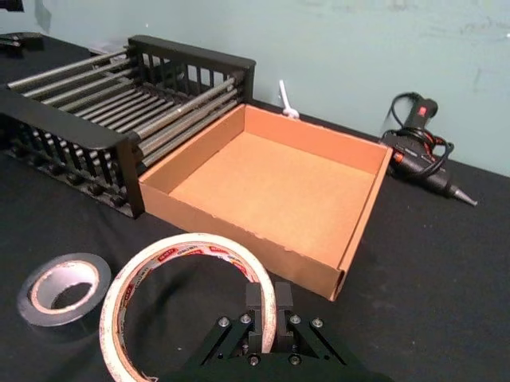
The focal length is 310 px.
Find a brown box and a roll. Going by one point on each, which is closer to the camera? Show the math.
Brown box: at (275, 183), depth ≈ 35.8 cm
Roll: at (73, 321), depth ≈ 20.3 cm
Comparison: 20.3 < 35.8
Closer: roll
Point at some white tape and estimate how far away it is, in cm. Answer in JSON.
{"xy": [174, 247], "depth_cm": 19.0}
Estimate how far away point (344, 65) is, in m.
0.438
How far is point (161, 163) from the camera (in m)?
0.309
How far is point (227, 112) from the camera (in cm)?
40.9
